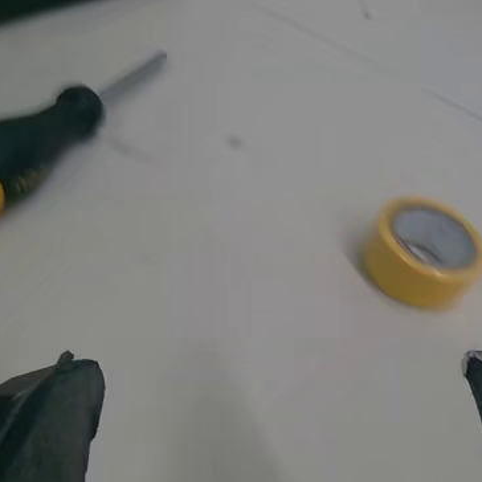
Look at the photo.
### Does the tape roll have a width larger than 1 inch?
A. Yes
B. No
A

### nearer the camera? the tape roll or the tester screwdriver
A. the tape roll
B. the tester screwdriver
B

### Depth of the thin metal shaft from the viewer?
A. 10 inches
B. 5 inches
A

